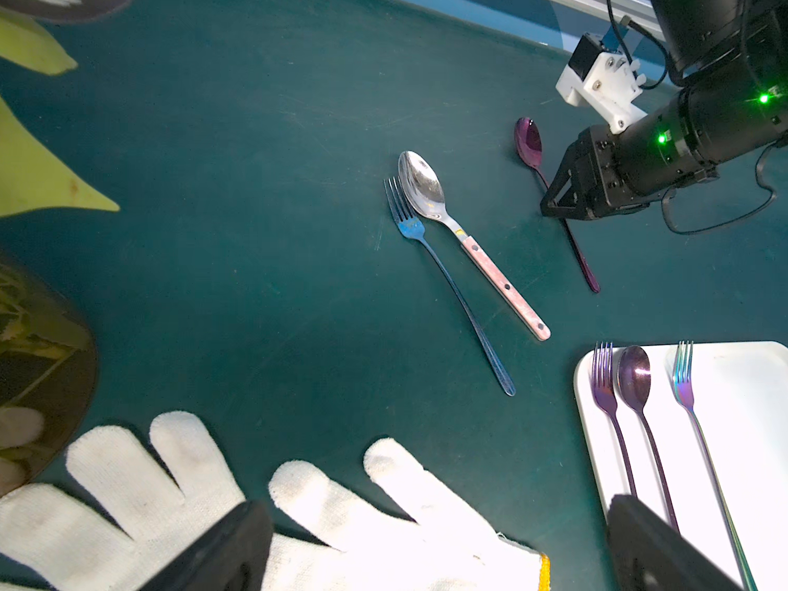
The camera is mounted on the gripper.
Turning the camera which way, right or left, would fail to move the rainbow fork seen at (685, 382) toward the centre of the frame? Left.
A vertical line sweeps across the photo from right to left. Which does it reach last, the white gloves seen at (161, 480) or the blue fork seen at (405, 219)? The white gloves.
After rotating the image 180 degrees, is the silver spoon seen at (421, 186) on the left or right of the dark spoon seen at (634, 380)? Right.
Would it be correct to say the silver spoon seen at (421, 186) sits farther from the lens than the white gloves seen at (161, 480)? Yes.
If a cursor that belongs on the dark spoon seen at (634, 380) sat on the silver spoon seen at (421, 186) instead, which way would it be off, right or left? Left.
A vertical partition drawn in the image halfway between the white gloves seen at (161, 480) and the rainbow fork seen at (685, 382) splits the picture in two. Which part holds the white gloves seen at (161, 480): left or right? Left.
